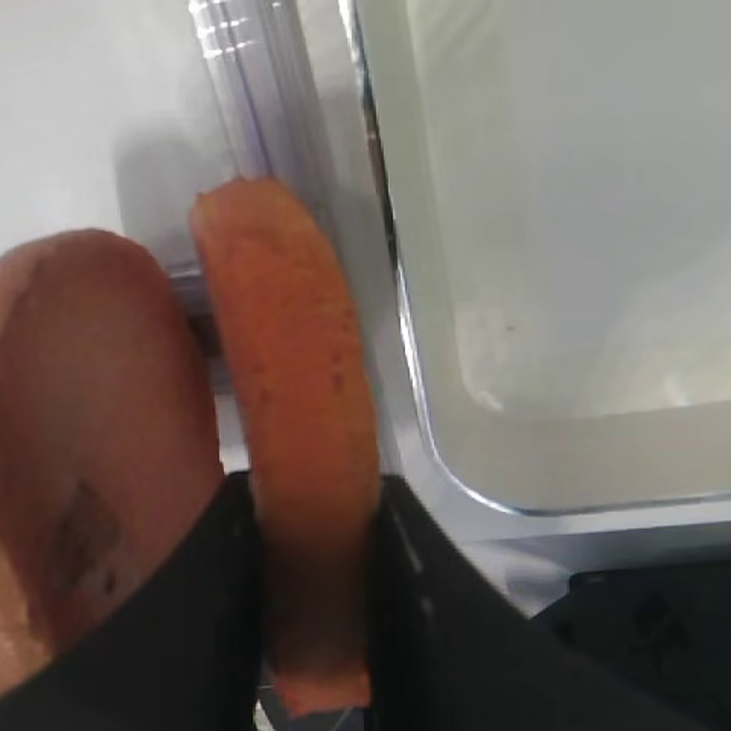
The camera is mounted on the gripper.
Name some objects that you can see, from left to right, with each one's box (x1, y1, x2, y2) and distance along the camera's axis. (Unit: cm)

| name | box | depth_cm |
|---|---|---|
| clear plastic strip | [189, 0, 330, 228] | 15.8 |
| reddish-brown curved food | [192, 180, 379, 714] | 9.3 |

